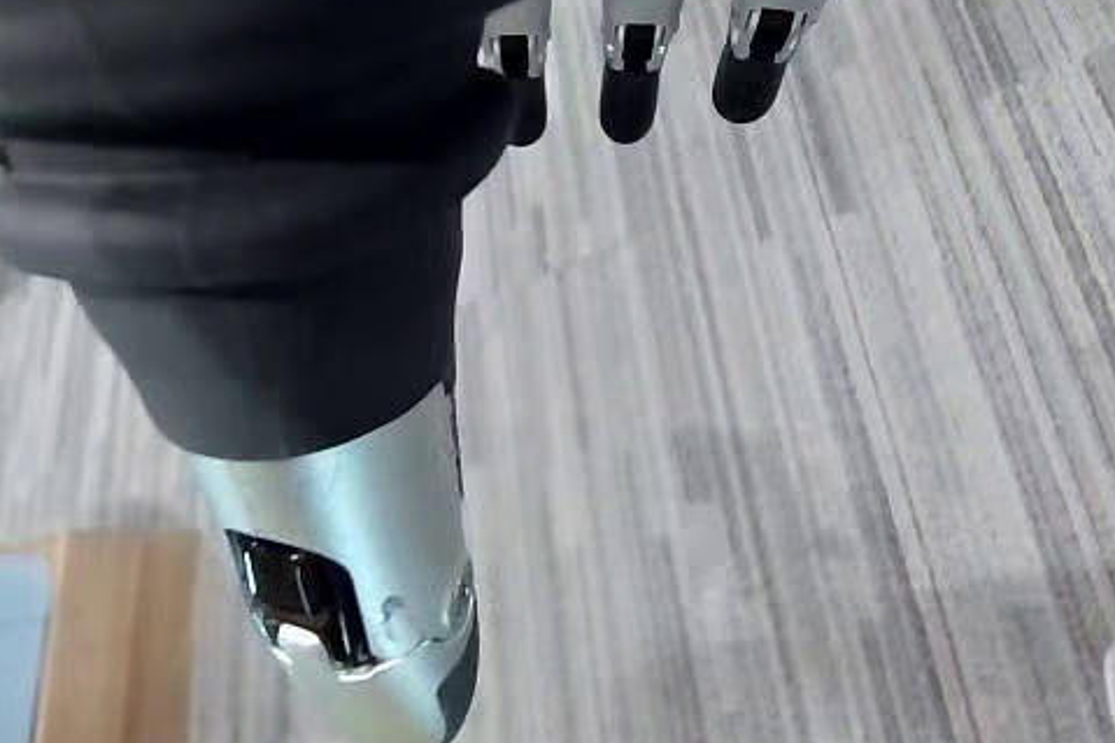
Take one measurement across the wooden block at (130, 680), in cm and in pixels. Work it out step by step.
True span ≈ 18.9 cm
Edge pixels: (44, 677), (188, 683)
Span in pixels = sqrt((188 - 44)^2 + (683 - 677)^2) = 144 px
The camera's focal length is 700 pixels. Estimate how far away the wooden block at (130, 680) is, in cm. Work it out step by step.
Depth = focal length * true span / span in pixels = 700 * 18.9 / 144 = 91.9 cm
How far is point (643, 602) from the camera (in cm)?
63.2
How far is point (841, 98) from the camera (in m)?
0.632
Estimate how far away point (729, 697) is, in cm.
57.0
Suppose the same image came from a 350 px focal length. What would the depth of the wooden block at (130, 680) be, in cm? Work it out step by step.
Depth = focal length * true span / span in pixels = 350 * 18.9 / 144 = 45.9 cm
